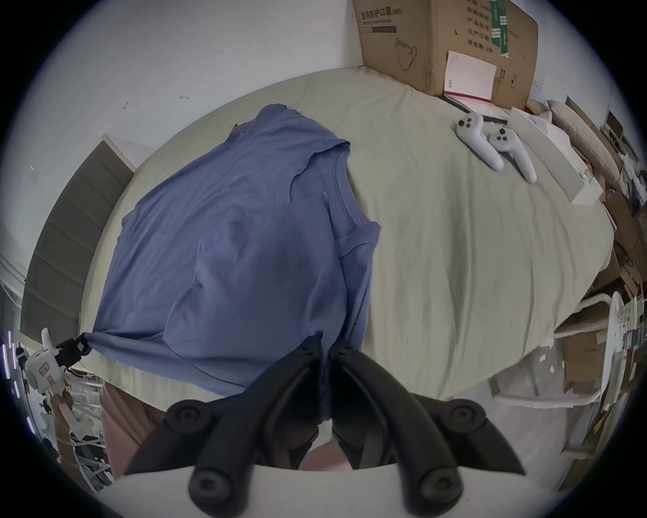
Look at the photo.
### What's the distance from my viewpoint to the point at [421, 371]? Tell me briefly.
Roughly 13.1 cm from the viewpoint.

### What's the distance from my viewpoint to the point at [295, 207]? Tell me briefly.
Roughly 21.1 cm from the viewpoint.

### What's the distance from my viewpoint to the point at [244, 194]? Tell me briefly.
Roughly 25.2 cm from the viewpoint.

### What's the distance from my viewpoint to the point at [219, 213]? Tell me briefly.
Roughly 24.7 cm from the viewpoint.

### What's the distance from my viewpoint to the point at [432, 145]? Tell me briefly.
Roughly 24.4 cm from the viewpoint.

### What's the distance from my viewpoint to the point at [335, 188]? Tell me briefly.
Roughly 22.3 cm from the viewpoint.

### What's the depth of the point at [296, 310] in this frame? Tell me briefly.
I'd estimate 15.5 cm.

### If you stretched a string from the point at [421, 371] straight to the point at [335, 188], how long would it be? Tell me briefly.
Best guess: 21.4 cm.

